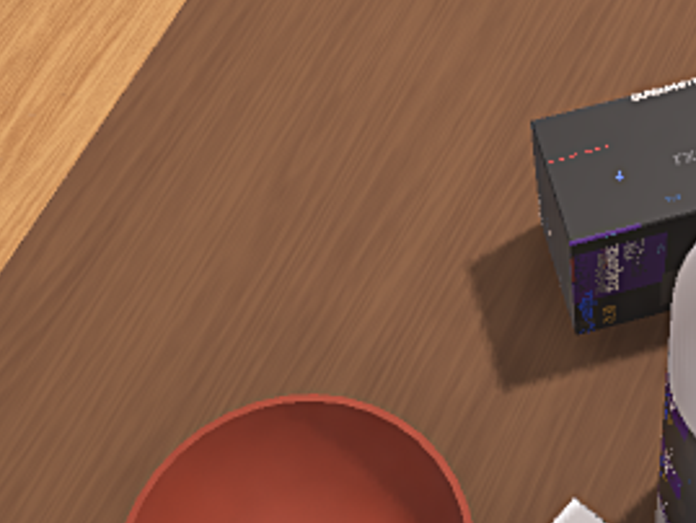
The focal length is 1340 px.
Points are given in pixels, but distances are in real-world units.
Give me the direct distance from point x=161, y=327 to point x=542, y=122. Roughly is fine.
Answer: 20 centimeters
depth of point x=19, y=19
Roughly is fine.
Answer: 176 centimeters
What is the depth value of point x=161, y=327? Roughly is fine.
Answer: 62 centimeters
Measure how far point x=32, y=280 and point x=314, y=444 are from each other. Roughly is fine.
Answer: 17 centimeters
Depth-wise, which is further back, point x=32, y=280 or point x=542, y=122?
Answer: point x=32, y=280
